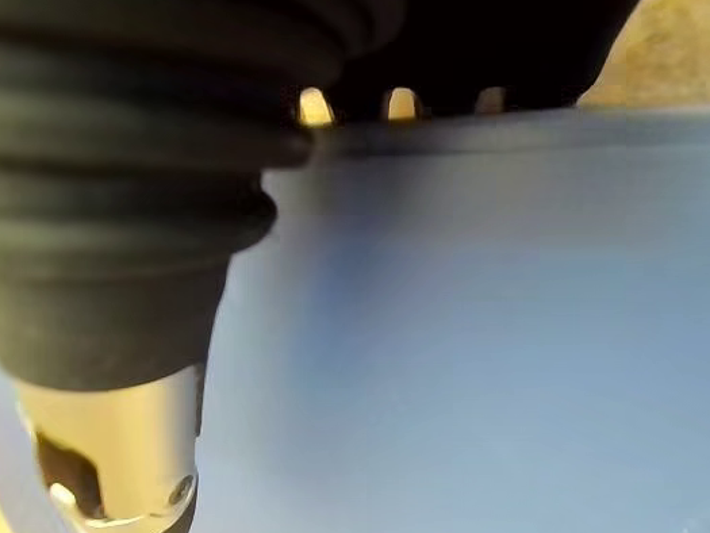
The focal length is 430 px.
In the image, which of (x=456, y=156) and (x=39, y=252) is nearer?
(x=39, y=252)

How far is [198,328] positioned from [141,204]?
0.078 ft

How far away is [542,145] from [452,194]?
22 millimetres

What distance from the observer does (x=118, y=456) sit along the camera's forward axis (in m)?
0.070

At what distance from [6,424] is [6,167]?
0.677 feet

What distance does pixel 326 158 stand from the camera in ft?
0.390

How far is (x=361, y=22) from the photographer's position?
0.061 meters

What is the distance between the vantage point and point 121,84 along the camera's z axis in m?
0.045

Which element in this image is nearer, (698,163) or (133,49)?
(133,49)

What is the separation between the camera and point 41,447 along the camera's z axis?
0.067 metres

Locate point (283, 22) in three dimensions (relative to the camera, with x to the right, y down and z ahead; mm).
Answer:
(-9, -29, 53)

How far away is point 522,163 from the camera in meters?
0.100

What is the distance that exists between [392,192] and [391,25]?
0.219 ft

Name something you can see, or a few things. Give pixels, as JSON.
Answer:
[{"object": "blue folder", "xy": [530, 361]}]

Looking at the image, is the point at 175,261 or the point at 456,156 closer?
the point at 175,261

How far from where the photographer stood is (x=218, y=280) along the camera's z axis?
0.068 m

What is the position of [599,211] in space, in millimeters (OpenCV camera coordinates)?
(75, -16, 133)

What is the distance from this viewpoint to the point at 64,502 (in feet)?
0.244
